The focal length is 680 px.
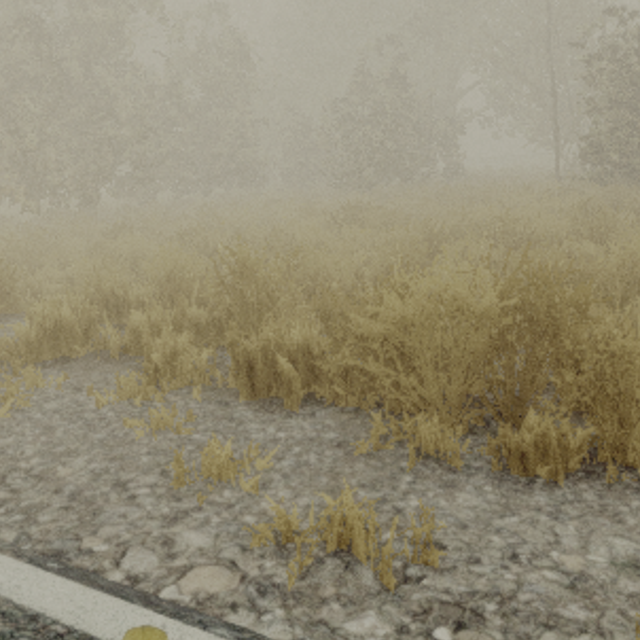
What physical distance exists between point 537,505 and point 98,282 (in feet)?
13.2

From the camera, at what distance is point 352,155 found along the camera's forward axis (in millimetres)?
19393

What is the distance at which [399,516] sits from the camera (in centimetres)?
262

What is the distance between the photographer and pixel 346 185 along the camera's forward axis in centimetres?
1954

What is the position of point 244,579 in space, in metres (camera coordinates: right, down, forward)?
(-0.25, 0.79, 2.17)

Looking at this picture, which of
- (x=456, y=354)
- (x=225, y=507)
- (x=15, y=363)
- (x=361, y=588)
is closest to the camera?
(x=361, y=588)

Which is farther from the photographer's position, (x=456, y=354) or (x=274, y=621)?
(x=456, y=354)

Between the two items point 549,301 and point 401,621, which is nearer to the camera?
point 401,621

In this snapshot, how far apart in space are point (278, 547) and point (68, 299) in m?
3.49

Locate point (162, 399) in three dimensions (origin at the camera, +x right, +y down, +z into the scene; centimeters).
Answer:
(-91, 44, 378)

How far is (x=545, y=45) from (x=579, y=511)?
718 inches

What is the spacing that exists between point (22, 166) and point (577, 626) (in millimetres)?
15451

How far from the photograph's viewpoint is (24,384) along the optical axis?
417cm

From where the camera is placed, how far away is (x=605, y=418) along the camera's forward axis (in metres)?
3.01

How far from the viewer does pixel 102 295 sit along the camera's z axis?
18.3 feet

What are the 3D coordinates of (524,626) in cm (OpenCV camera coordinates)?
(53, 82, 205)

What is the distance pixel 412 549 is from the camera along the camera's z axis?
2403 mm

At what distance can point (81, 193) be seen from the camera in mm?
15636

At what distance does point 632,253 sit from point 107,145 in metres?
13.5

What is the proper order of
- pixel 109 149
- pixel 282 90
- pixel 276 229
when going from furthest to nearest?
pixel 282 90 → pixel 109 149 → pixel 276 229

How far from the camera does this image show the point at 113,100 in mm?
16610

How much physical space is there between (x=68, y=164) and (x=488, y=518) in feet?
50.3

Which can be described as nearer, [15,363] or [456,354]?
[456,354]
